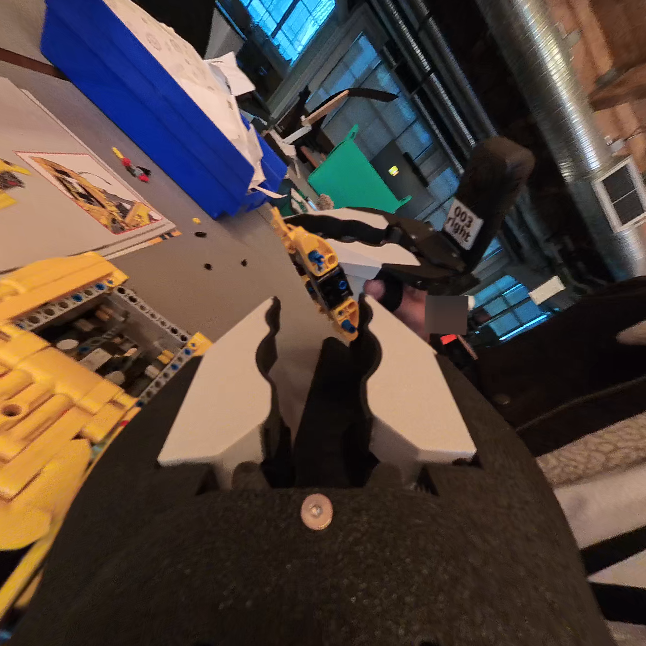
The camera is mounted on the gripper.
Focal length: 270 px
Q1. How far is the spot at x=573, y=325 from me, looking through this camera?
A1. around 279 millimeters

Q2. I want to know how far the spot at x=418, y=238 is from the camera.
A2. around 239 millimeters

Q3. Would the spot at x=41, y=279 be farther from the viewpoint than the spot at x=30, y=63? Write 1 for yes and 0 for no.
A3. 0

